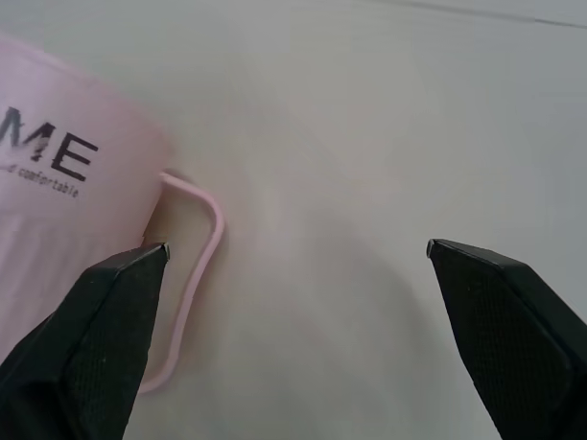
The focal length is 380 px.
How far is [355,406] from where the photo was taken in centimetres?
12.4

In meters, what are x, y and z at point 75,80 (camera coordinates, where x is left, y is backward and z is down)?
(0.066, -0.112, -0.042)

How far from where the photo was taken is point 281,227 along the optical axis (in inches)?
6.11

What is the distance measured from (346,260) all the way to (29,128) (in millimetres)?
111

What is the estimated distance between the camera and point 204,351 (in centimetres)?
14.2

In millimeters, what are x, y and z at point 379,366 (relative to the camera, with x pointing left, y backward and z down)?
(-28, -126, 48)

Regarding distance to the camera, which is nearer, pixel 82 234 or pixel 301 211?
pixel 82 234

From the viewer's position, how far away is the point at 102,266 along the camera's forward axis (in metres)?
0.076

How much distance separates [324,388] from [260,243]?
59 mm

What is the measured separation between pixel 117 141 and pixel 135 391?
0.252 ft

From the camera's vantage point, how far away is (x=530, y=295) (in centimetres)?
6.8

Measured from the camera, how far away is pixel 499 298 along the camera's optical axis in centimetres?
7.3

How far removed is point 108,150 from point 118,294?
0.208 ft

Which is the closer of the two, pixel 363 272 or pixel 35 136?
pixel 35 136

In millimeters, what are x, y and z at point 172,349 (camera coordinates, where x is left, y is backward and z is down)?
(45, -140, 48)

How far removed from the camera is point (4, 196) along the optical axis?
102 millimetres

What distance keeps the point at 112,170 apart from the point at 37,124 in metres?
0.023

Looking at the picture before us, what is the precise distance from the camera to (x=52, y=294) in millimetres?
107

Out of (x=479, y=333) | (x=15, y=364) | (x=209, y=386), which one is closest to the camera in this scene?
(x=15, y=364)

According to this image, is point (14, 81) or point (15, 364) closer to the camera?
point (15, 364)

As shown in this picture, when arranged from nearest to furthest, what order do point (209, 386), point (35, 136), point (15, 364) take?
1. point (15, 364)
2. point (35, 136)
3. point (209, 386)

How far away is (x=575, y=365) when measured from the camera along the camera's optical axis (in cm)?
5.7

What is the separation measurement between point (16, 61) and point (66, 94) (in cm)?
1.6
